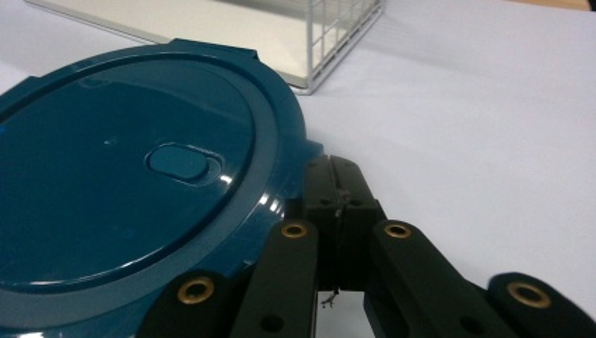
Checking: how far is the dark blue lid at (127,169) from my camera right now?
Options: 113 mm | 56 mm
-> 113 mm
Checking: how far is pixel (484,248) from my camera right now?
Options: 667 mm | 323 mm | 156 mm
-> 156 mm
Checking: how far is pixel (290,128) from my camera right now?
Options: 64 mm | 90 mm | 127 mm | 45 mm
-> 127 mm
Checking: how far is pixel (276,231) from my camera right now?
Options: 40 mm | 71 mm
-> 71 mm
